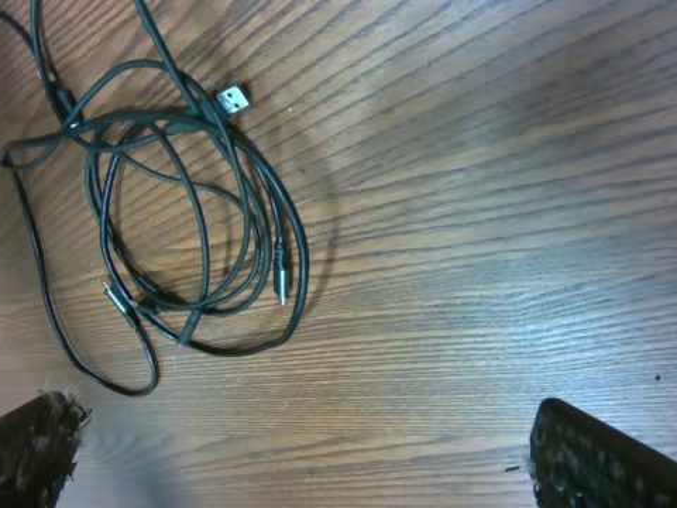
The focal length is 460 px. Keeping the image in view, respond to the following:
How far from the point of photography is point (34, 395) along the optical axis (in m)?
0.477

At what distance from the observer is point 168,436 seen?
407mm

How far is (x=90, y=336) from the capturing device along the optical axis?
38.0 centimetres

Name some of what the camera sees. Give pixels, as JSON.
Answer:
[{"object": "cables", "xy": [189, 212]}]

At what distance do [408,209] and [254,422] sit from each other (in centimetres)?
21.8

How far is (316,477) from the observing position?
35.0 cm

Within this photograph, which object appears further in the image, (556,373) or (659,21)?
(556,373)

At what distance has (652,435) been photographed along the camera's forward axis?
0.232m

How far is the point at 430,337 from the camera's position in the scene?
0.253 m

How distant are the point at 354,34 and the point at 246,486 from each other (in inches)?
14.43

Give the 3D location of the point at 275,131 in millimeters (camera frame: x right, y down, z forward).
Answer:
(-32, -62, 231)

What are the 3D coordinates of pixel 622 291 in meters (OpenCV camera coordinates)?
(0.124, 0.016, 0.206)

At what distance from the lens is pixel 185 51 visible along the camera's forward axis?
0.228 meters

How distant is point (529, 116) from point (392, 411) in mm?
189

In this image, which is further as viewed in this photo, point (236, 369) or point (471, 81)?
point (236, 369)

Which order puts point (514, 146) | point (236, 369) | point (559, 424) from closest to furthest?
point (559, 424)
point (514, 146)
point (236, 369)

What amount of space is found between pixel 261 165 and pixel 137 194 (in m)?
0.102

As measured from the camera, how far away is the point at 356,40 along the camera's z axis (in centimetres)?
19.7
